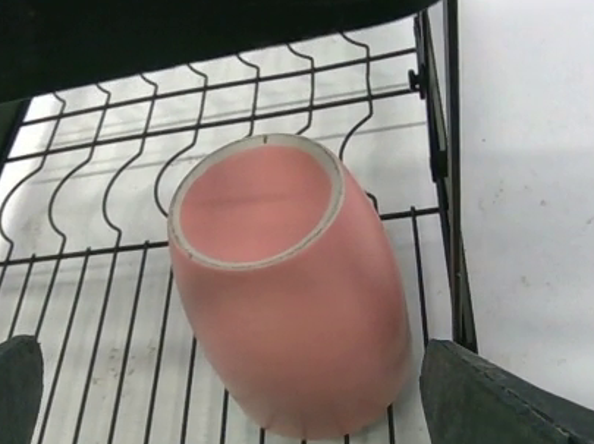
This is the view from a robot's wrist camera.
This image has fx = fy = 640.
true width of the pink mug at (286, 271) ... 0.070 m.
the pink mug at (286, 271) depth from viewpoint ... 0.186 m.
